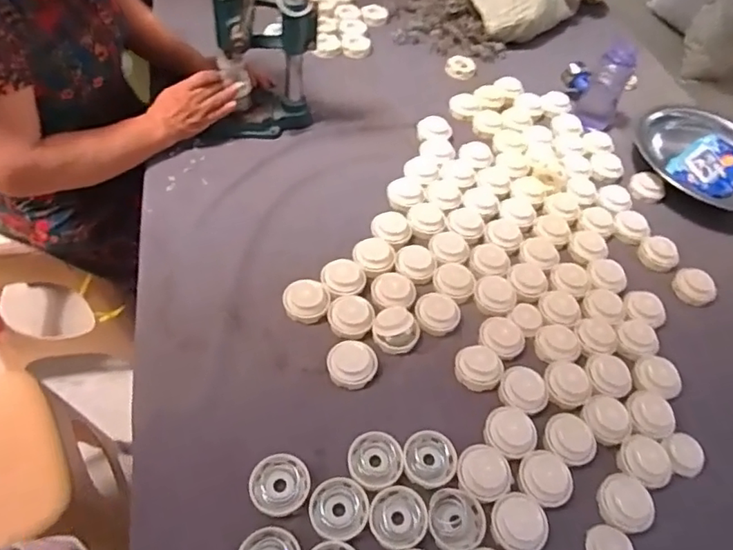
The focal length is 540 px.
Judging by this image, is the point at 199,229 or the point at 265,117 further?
the point at 265,117

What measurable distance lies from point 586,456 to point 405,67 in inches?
31.24

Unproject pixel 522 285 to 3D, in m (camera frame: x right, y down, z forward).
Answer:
(0.223, 0.014, 0.762)

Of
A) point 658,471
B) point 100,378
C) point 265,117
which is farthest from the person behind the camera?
point 100,378

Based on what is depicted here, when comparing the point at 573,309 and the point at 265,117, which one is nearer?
the point at 573,309

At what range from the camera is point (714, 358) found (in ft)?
2.587

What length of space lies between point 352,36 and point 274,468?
0.864m

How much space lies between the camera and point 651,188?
901 millimetres

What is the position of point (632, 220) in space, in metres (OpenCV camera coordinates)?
(0.429, -0.088, 0.853)

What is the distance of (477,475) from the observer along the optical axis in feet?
1.916

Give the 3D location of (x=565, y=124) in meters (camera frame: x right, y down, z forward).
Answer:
(0.368, -0.279, 0.985)

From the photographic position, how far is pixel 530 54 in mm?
1172

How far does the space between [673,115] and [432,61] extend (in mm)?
472

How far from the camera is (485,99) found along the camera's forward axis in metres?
1.010

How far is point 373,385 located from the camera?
0.668 m

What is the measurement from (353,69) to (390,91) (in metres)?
0.095

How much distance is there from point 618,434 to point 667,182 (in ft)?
1.614

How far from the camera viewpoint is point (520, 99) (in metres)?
1.015

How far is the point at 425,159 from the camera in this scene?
892 mm

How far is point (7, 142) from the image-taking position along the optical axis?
70.9cm

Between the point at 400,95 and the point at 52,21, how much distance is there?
552 millimetres

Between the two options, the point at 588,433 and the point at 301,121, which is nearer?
the point at 588,433

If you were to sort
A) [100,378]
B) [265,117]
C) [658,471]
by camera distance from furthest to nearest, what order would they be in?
[100,378]
[265,117]
[658,471]
